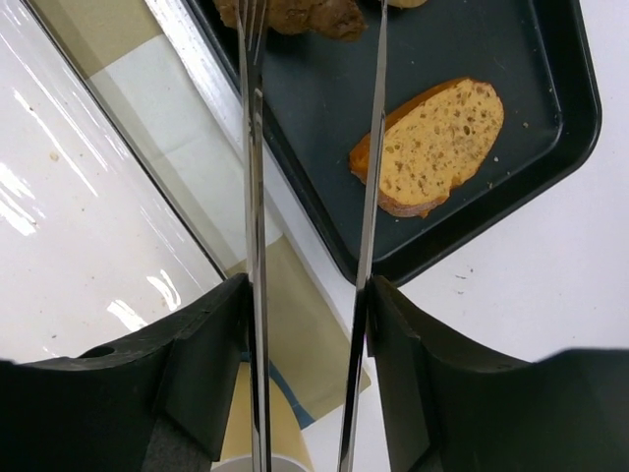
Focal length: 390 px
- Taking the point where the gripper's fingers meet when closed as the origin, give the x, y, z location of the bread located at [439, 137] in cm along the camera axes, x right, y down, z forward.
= (8.6, -8.5, 11.6)
